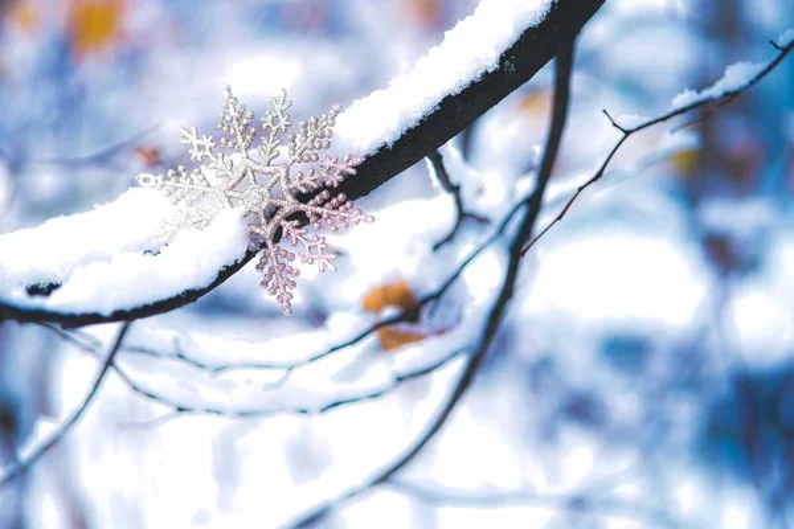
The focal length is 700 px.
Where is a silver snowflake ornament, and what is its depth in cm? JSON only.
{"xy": [265, 187], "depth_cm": 27.4}
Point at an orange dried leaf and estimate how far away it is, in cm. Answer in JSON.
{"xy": [389, 296], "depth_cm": 47.5}
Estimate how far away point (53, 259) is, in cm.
27.6
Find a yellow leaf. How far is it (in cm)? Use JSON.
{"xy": [402, 303], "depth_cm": 47.8}
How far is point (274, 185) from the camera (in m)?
0.275
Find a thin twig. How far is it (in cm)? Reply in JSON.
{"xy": [455, 197], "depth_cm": 39.6}
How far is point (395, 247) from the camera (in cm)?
45.1
